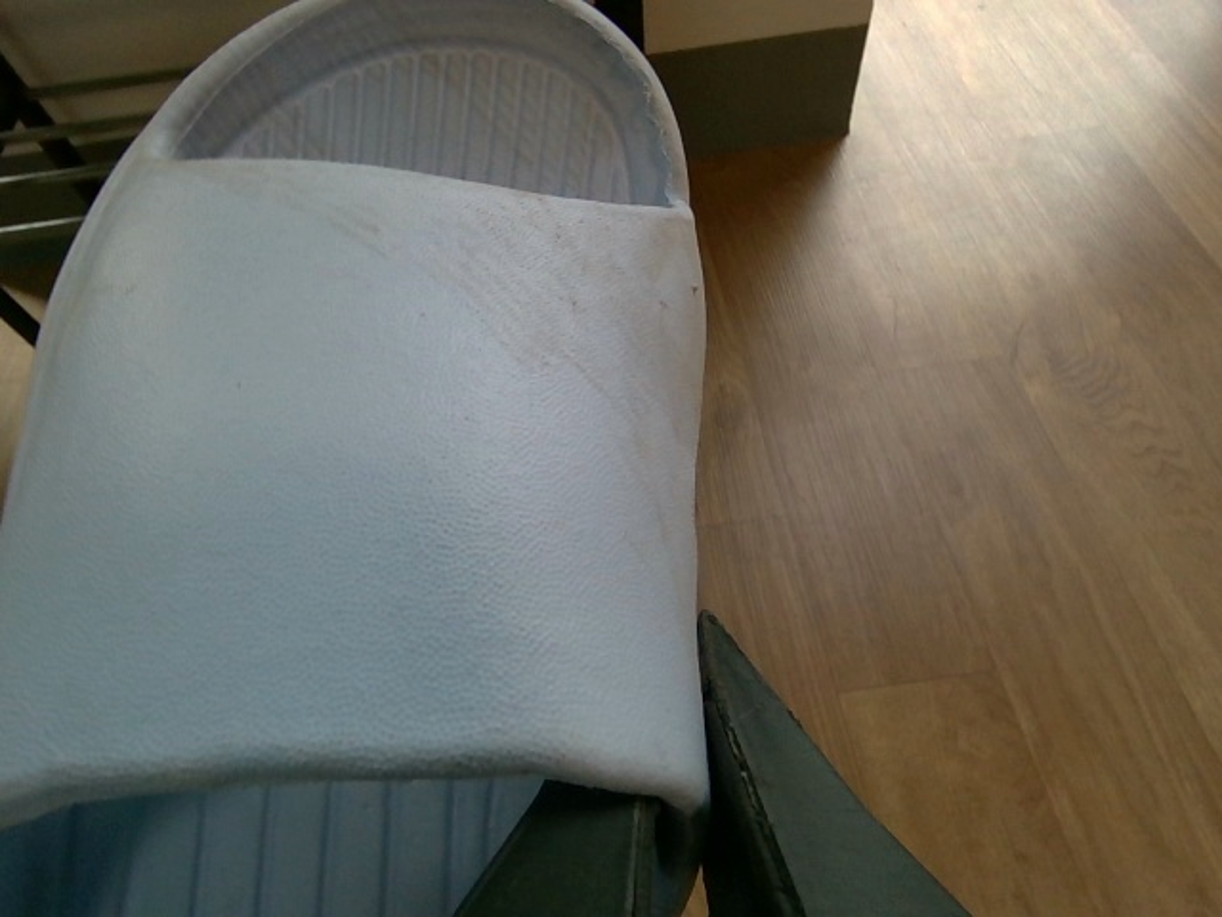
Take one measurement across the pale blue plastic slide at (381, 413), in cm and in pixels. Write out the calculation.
Physical size ≈ 7.5 cm
Opposite edges: (27, 415), (699, 412)
Apparent size = √((699 − 27)² + (415 − 412)²) = 672 px
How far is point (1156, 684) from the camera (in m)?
0.49
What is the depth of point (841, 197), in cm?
75.5
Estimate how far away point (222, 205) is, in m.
0.09
